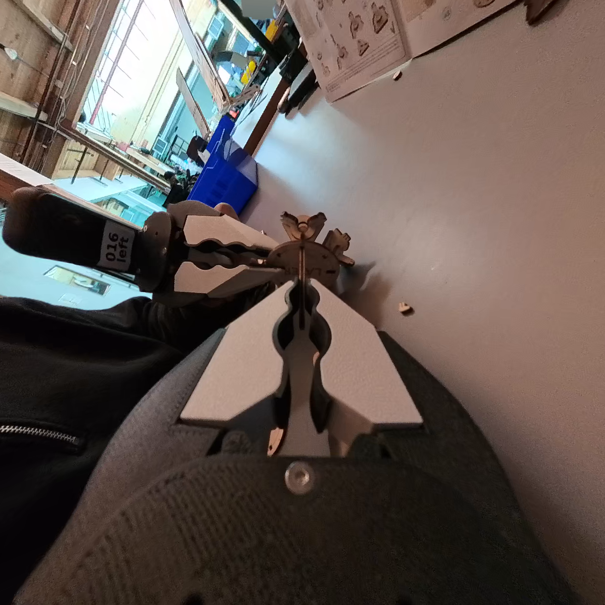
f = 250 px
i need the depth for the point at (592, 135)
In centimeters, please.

Approximately 10.7 cm

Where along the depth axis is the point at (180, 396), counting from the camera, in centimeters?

Approximately 7.0 cm

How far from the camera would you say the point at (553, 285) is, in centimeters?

Approximately 9.7 cm

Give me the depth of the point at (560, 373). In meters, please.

Approximately 0.087 m

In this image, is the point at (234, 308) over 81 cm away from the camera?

No

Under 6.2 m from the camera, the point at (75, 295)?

Yes

